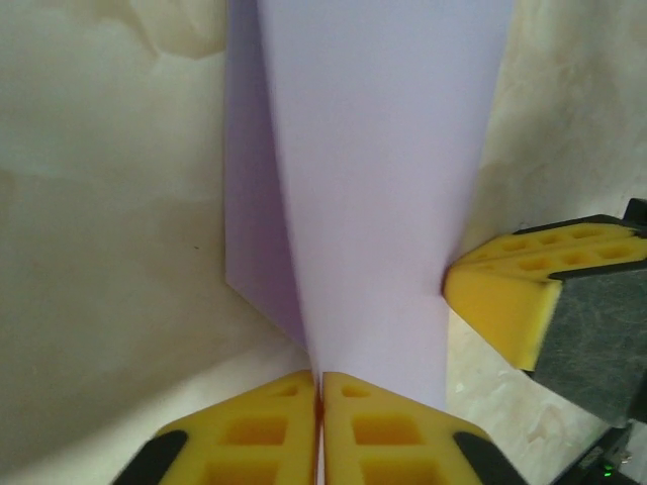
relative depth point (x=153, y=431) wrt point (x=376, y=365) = -4.4 centimeters.
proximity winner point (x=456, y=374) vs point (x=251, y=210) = Point (x=251, y=210).
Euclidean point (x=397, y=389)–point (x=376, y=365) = 1.9 centimeters.
